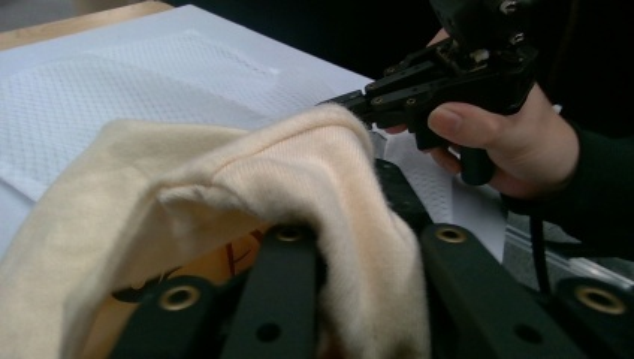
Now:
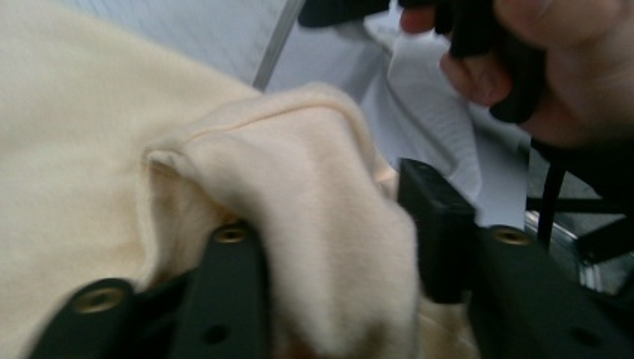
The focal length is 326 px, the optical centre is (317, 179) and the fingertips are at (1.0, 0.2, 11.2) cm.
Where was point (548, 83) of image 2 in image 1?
[492, 161]
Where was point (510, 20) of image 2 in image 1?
[439, 134]
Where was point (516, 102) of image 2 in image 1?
[476, 172]
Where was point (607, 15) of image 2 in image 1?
[493, 131]
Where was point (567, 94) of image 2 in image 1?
[504, 167]
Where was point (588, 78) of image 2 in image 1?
[508, 158]
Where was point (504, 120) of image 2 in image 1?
[471, 183]
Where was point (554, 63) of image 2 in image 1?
[488, 151]
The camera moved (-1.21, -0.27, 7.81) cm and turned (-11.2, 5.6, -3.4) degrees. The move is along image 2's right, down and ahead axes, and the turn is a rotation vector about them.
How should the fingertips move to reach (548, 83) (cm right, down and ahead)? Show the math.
Match in image 1: (492, 161)
Lens distortion: small
With the camera's turn undone = (492, 161) rotated by (11.2, -5.6, 3.4) degrees = (459, 107)
Shift in x = 459 - 548 = -89 px
Pixels from centre = 459 - 317 = 142 px
Depth = (focal length * move right - pixels from centre * move ahead) / shift = (326 * (-1.21) - 142 * 7.81) / (-89) = (-394.46 - 1109.02) / (-89) = -1503.48 / (-89) = 16.9 cm
Right of the camera: about 12.1 cm
Down from the camera: about -5.1 cm
Offset = (right, down, depth) - fingertips = (12.1, -5.1, 16.9) - (1.0, 0.2, 11.2) = (11.1, -5.3, 5.7) cm
Between the fingers? no
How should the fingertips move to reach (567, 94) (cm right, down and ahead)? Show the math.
Match in image 1: (504, 167)
Lens distortion: small
With the camera's turn undone = (504, 167) rotated by (11.2, -5.6, 3.4) degrees = (470, 114)
Shift in x = 470 - 567 = -97 px
Pixels from centre = 470 - 317 = 153 px
Depth = (focal length * move right - pixels from centre * move ahead) / shift = (326 * (-1.21) - 153 * 7.81) / (-97) = (-394.46 - 1194.93) / (-97) = -1589.39 / (-97) = 16.4 cm
Right of the camera: about 12.8 cm
Down from the camera: about -4.3 cm
Offset = (right, down, depth) - fingertips = (12.8, -4.3, 16.4) - (1.0, 0.2, 11.2) = (11.8, -4.5, 5.2) cm
Between the fingers? no
